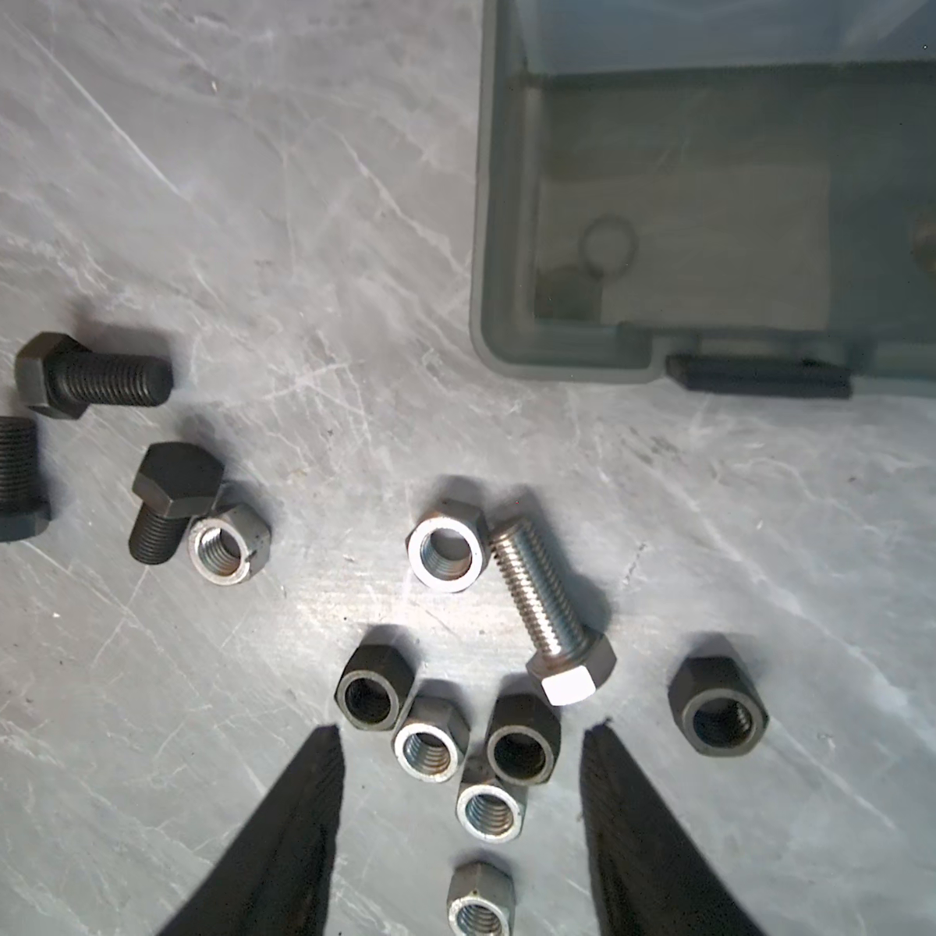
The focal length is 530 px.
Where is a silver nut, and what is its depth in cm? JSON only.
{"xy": [444, 544], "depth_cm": 17.3}
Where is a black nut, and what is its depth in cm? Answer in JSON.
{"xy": [720, 713], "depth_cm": 16.2}
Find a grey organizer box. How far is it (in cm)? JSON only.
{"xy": [798, 196], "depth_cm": 13.1}
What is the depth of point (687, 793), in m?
0.179
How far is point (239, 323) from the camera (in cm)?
17.1
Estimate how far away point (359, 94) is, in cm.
14.7
